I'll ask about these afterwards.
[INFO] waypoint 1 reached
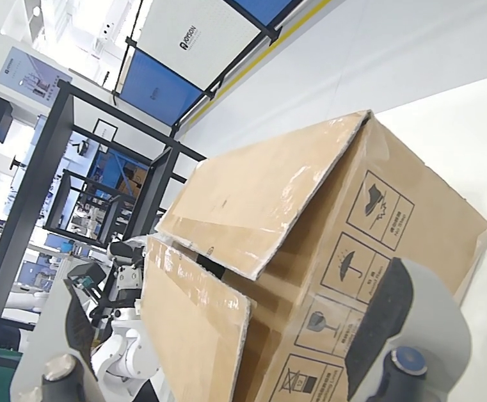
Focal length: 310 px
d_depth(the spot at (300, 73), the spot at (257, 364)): 209.9 centimetres
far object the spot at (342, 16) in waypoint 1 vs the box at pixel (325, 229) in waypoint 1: the spot at (342, 16) in waypoint 1
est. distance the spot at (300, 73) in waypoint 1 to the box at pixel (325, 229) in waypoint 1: 230.1 centimetres
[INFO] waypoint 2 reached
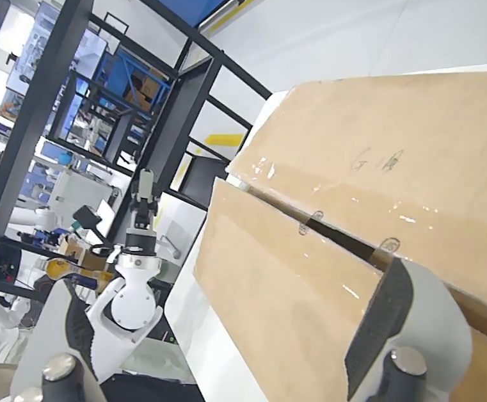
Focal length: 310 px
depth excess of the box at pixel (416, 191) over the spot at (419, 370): 10.0 centimetres
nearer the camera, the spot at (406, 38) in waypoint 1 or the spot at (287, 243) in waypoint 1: the spot at (287, 243) in waypoint 1
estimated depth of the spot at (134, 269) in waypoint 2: 53.6 centimetres
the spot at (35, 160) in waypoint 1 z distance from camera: 83.3 centimetres
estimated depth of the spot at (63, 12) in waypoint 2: 69.3 centimetres
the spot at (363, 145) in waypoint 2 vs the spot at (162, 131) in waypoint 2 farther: the spot at (162, 131) in waypoint 2
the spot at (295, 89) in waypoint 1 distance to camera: 223.5 centimetres
